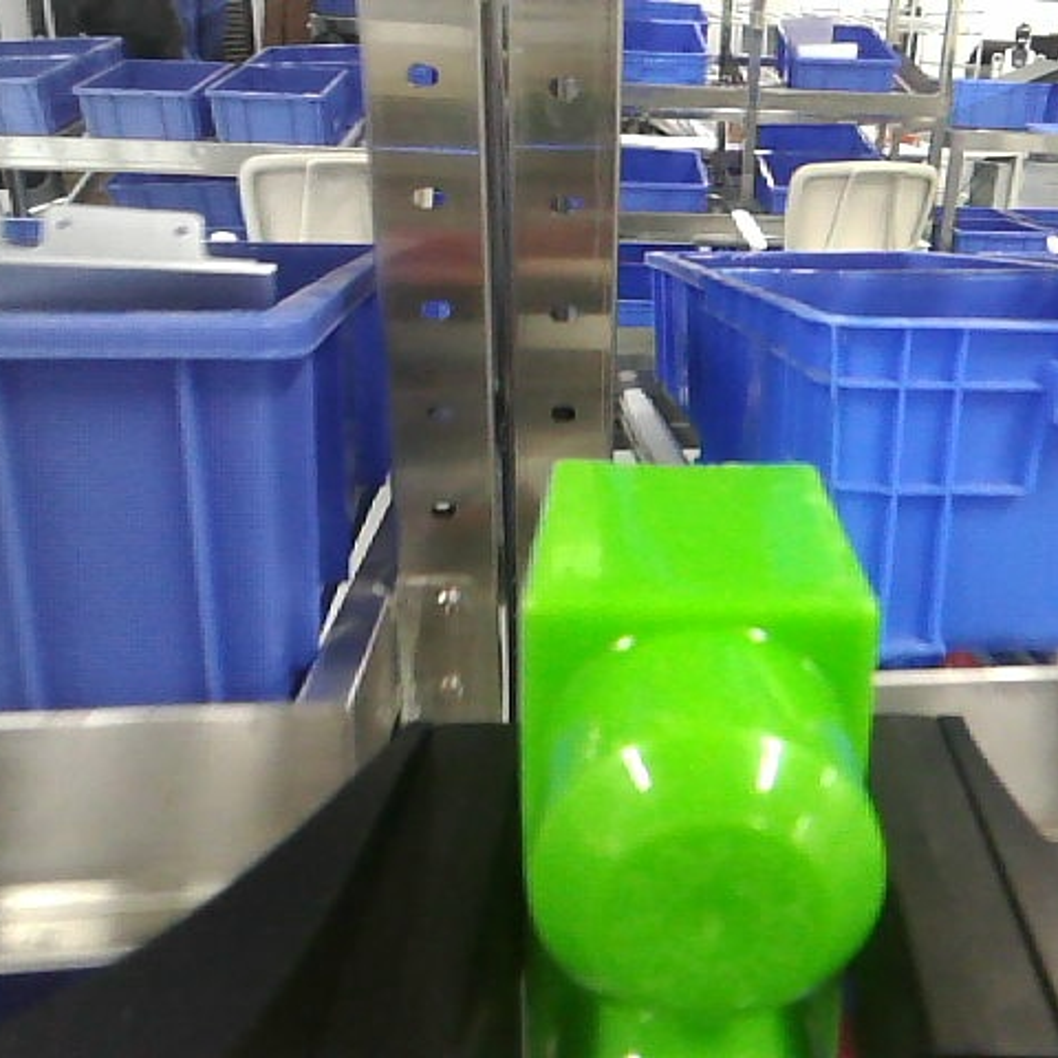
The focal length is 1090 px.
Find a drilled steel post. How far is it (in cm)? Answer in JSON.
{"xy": [494, 331], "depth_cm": 50.6}
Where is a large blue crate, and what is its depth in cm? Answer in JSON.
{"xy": [1043, 441], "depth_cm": 49.8}
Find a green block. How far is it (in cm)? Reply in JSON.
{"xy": [695, 598], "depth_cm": 8.8}
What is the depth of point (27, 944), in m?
0.413
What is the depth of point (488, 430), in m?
0.519
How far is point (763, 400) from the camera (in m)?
0.496
